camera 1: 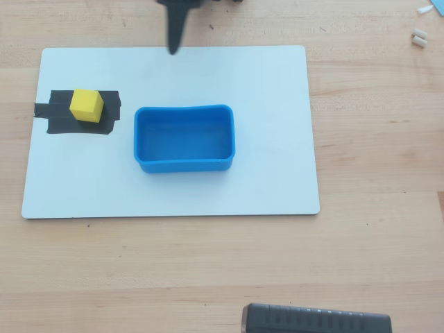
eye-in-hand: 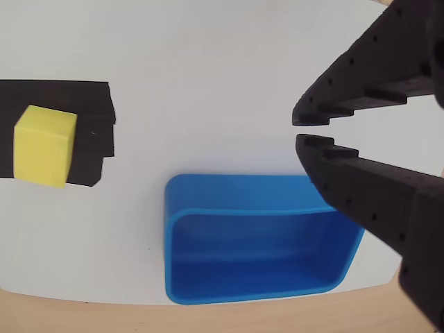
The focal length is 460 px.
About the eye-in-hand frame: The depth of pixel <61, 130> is 31.0 cm.
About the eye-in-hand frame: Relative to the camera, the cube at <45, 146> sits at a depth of 30.9 cm.
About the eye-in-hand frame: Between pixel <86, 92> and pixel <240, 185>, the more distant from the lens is pixel <240, 185>.
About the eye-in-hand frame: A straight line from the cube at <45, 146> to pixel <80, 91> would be 4.6 cm long.
